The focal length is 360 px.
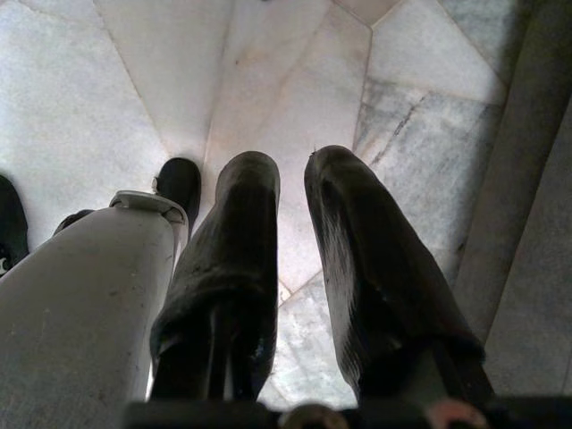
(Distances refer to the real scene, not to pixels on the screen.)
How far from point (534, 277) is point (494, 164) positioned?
24.1 cm

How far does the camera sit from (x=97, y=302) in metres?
0.13

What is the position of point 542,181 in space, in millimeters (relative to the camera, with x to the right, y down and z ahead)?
(371, -40, 524)

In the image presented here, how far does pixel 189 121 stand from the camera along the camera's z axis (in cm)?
61.9

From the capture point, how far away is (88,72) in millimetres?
594

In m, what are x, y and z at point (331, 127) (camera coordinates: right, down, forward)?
(0.081, -0.148, 0.656)

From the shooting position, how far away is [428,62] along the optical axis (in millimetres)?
666

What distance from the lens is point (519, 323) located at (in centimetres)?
51.2

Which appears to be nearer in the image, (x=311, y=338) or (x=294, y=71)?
(x=294, y=71)

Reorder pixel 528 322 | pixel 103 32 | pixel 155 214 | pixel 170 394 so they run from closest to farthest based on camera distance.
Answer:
1. pixel 170 394
2. pixel 155 214
3. pixel 528 322
4. pixel 103 32

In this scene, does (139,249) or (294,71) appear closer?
(139,249)

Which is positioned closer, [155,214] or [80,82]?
[155,214]

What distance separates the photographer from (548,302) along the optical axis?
0.47m

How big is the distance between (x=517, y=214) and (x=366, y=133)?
0.28 m

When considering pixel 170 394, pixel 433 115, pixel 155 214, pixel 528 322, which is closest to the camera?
pixel 170 394

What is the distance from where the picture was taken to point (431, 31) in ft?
2.17

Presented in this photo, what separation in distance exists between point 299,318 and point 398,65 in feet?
1.69

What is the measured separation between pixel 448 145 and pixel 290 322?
460 millimetres

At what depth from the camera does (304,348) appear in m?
0.73

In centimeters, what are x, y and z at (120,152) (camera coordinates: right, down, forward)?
(-28.1, -9.6, 61.2)

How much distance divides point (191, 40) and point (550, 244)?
0.62 m

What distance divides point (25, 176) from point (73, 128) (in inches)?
4.49

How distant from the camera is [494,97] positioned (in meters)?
0.69
